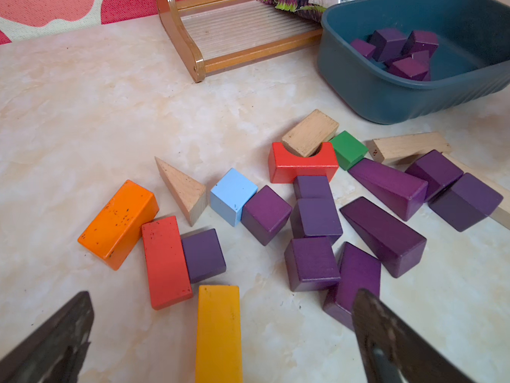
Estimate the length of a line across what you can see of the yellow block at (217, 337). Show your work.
True span ~ 2.8 cm
Endpoints: (197, 337), (240, 337)
Span in the image = 240 - 197 = 43 px
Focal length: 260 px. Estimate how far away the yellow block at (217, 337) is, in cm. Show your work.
Depth = focal length * true span / span in the image = 260 * 2.8 / 43 = 16.9 cm
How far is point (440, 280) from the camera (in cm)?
20.2
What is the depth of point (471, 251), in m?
0.214
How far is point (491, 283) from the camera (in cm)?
20.0
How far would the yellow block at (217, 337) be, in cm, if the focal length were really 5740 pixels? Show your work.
Depth = focal length * true span / span in the image = 5740 * 2.8 / 43 = 373.8 cm
